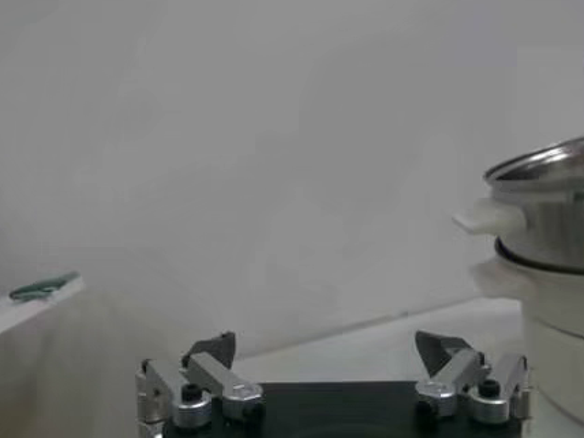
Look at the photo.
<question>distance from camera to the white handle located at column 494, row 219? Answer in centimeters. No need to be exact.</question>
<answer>Around 37cm.</answer>
